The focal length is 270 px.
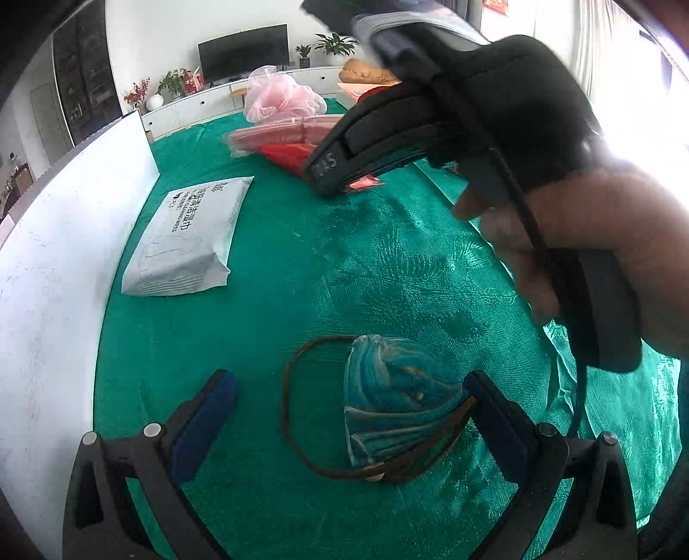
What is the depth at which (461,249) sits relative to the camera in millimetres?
160

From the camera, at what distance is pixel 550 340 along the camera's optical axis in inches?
4.68

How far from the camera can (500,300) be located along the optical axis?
137 mm

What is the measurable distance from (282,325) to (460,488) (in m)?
0.113

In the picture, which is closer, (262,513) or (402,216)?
(262,513)

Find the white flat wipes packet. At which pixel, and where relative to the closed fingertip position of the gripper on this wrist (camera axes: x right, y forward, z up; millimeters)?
(190, 233), offset (-101, 15, 75)

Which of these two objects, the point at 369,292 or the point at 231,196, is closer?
the point at 369,292

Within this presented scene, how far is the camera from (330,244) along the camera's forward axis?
16.2 centimetres

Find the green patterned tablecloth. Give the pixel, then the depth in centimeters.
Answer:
(327, 259), 15.6 centimeters

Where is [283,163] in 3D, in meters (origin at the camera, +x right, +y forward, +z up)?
(-0.056, 0.207, 0.115)

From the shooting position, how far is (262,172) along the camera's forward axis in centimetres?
22.2

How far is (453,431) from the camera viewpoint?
0.291 feet

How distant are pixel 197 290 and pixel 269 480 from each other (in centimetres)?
10.9

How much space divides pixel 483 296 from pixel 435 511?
0.115 metres

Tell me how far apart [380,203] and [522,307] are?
122 millimetres

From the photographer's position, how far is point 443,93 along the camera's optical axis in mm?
52

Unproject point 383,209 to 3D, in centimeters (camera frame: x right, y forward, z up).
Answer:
(2.6, 18.5, 6.3)

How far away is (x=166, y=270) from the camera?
0.427 ft

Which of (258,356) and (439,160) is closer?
(439,160)
